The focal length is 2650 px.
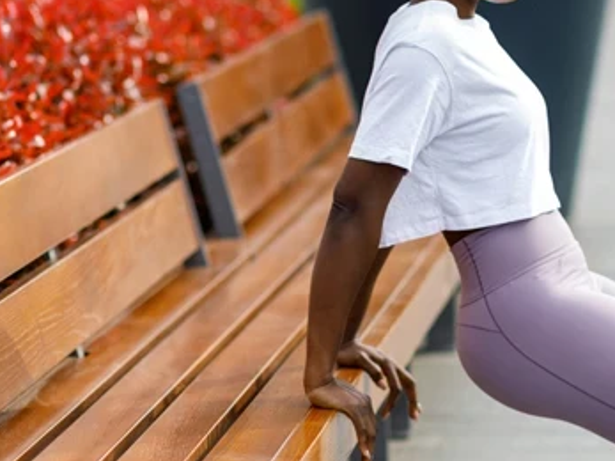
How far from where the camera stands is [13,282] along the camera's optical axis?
17.4ft

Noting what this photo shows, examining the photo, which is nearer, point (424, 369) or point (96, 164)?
point (96, 164)

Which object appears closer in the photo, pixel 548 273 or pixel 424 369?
pixel 548 273

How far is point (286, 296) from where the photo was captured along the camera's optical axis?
5.94m

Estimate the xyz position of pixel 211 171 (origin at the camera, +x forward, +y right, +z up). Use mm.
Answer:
(6729, -243, 151)

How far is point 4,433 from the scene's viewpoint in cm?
448

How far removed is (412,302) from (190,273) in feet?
2.36

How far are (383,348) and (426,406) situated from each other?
1694mm

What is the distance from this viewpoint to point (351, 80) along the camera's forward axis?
30.4ft

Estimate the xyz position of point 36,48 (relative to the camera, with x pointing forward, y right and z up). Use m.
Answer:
(6.59, -0.67, 0.45)

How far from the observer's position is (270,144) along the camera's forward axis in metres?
7.38

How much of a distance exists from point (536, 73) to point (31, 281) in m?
4.16

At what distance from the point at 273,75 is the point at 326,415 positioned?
123 inches

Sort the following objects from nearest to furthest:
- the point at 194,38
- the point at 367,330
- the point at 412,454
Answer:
the point at 367,330 < the point at 412,454 < the point at 194,38

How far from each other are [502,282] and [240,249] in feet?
7.36

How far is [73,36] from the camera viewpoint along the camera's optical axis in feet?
22.4

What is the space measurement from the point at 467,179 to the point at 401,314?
1.24 meters

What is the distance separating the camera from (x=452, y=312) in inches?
309

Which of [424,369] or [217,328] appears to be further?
[424,369]

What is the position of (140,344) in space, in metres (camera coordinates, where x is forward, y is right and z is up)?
(5.30, -0.33, -0.23)

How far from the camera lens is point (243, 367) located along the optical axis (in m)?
5.09

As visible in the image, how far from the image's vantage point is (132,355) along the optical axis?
17.0ft

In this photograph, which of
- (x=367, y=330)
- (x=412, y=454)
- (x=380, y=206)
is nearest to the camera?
(x=380, y=206)
